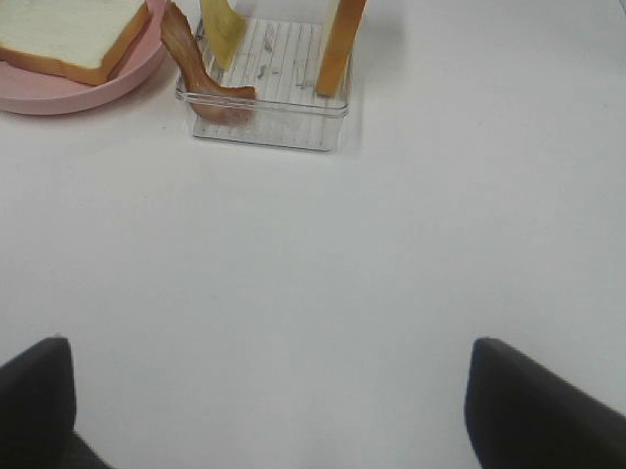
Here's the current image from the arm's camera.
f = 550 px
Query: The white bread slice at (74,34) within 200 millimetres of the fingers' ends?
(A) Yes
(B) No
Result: (B) No
